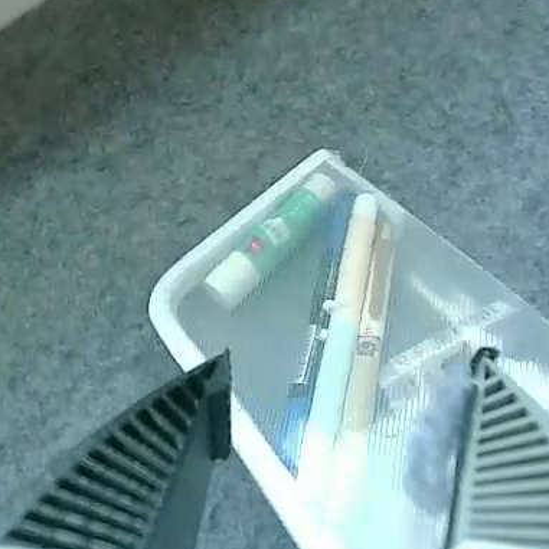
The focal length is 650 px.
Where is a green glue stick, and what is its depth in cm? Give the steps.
Location: (278, 234)
Edges: (214, 297), (332, 179)
Size in the image = √((332 - 214)² + (297 - 179)²) = 167 px
Real size ≈ 8.7 cm
Depth = focal length · real size / size in the image = 650 · 8.7 / 167 = 33.9 cm
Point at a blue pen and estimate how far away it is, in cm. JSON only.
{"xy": [333, 228], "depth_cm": 33.1}
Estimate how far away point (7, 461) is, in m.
0.33
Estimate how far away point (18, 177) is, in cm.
37.5
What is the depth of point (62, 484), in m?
0.09
